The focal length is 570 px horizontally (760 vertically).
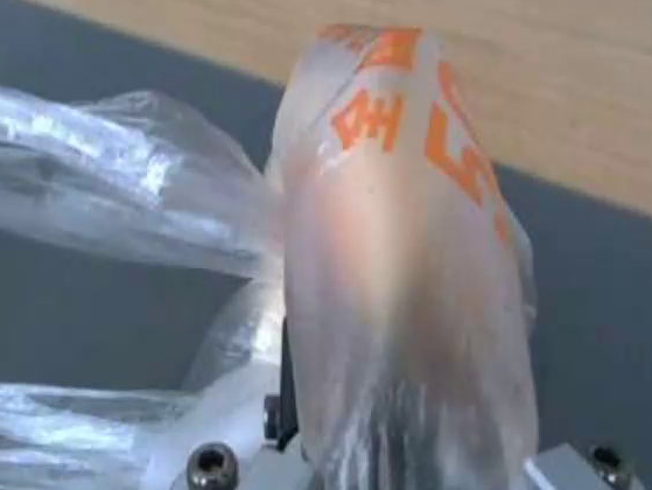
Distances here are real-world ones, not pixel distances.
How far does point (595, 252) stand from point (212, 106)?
15.8 centimetres

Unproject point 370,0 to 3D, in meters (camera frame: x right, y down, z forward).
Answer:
(0.022, -0.092, 0.295)

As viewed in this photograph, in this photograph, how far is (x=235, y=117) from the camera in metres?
0.24

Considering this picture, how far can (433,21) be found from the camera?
289 mm

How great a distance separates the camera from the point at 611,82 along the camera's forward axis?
274 millimetres

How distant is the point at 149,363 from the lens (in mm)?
171

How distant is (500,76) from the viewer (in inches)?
10.61

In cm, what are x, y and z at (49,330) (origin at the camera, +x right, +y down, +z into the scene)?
(-8.8, 2.1, 17.8)

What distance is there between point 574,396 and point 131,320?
144 mm

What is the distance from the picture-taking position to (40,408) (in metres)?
0.16

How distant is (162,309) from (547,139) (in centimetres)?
16.9

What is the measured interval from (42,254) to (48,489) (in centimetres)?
7.0

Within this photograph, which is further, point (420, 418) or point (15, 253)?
point (15, 253)

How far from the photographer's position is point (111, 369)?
0.560ft

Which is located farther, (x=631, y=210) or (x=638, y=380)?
(x=631, y=210)

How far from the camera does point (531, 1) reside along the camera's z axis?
1.006ft

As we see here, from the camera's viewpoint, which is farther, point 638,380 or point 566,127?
point 566,127

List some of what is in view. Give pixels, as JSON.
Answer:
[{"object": "bag", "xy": [408, 263]}]
